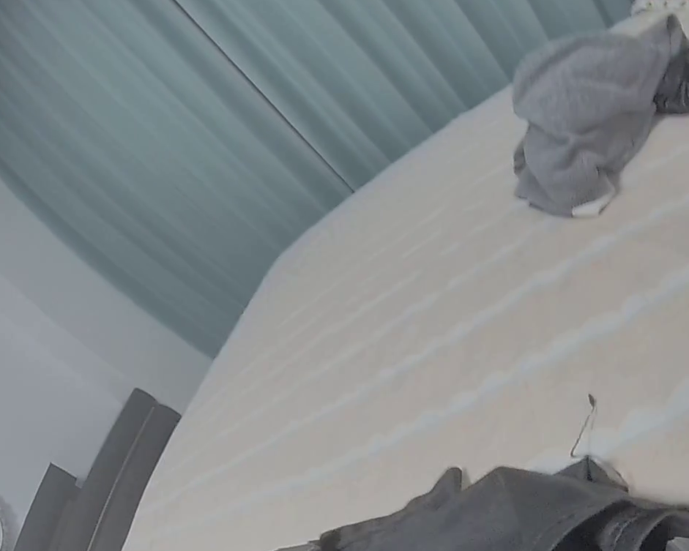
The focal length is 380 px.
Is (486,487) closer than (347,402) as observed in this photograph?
Yes

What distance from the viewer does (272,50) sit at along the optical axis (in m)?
1.497

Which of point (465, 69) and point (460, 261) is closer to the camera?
point (460, 261)

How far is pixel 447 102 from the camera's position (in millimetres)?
1423

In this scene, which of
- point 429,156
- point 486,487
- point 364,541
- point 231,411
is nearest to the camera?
point 486,487

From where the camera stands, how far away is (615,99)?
0.302m

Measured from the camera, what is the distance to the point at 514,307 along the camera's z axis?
275 millimetres

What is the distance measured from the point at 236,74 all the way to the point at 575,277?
169.6 centimetres

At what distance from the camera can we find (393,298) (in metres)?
0.459

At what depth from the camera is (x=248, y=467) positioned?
0.454 meters

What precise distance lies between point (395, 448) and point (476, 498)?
113 millimetres

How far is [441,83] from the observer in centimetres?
139.1

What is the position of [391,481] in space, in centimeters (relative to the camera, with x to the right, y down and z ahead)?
(2.6, 14.3, 24.4)

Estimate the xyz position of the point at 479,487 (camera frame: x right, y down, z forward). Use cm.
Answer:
(6.3, 10.5, 16.1)

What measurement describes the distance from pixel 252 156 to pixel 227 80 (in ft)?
1.108

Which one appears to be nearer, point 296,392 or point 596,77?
point 596,77

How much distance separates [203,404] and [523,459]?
0.886 meters

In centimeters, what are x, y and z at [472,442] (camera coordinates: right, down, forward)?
(7.6, 10.3, 21.2)

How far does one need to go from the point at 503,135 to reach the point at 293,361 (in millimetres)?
531

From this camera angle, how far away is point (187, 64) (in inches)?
62.93

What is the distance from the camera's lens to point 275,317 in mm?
888

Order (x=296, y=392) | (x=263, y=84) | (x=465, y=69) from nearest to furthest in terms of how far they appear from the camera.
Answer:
1. (x=296, y=392)
2. (x=465, y=69)
3. (x=263, y=84)

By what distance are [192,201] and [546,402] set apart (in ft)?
6.727
